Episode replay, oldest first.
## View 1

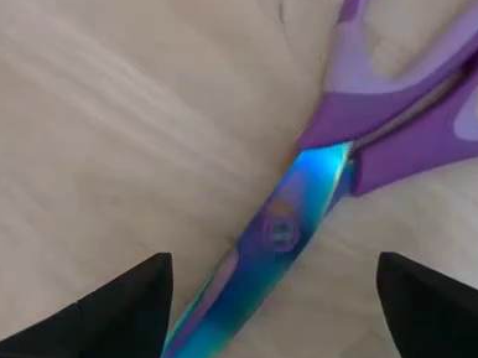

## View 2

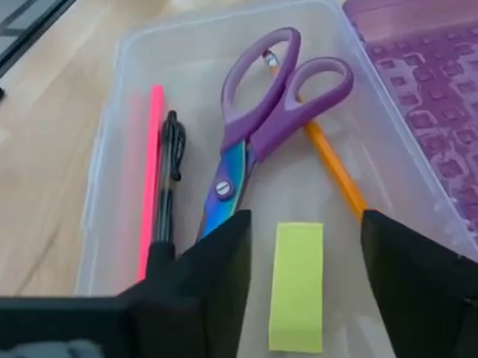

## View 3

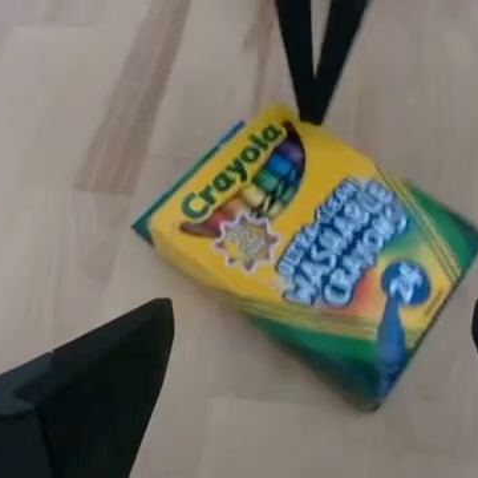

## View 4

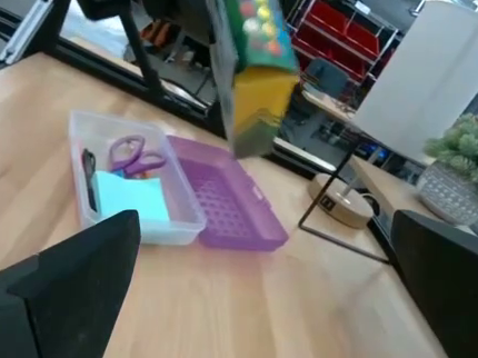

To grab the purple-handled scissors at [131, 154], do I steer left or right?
left
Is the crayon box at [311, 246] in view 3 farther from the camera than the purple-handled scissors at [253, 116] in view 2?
no
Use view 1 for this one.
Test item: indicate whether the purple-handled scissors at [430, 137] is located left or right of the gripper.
right
